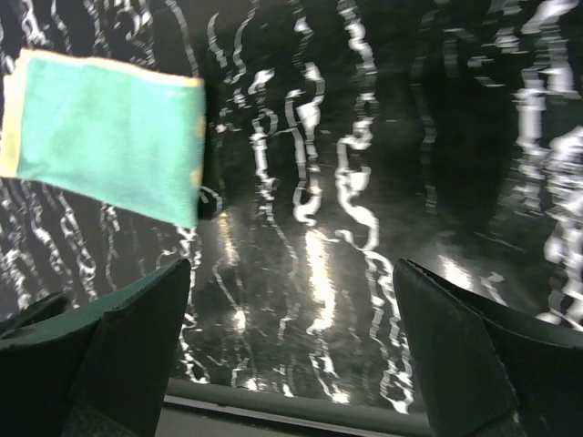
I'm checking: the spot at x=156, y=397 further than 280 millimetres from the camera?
no

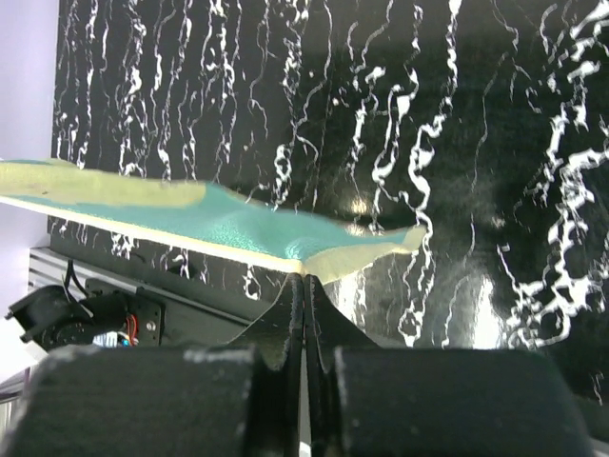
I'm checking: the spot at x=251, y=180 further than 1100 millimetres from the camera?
no

